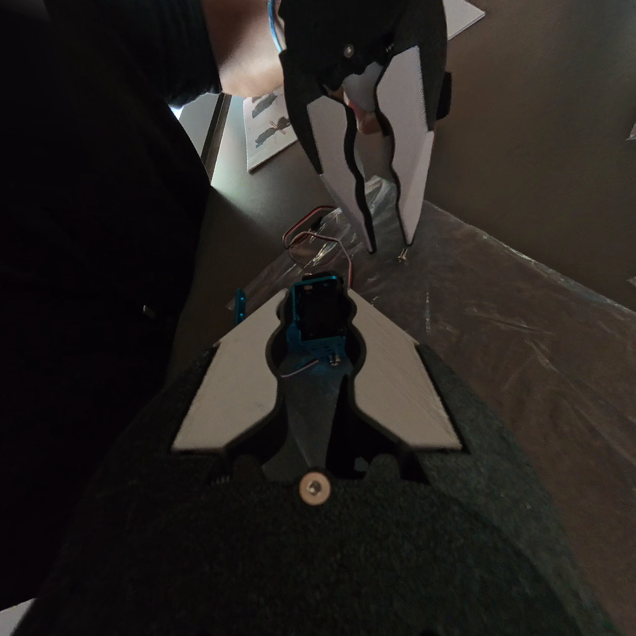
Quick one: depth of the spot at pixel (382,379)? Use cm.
I'd say 8 cm.
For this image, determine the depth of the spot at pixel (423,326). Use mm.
It's about 163 mm away.
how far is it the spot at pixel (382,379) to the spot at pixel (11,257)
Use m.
Straight line: 0.25 m.
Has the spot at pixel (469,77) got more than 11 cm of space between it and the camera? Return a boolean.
True
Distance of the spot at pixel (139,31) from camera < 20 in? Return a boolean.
True
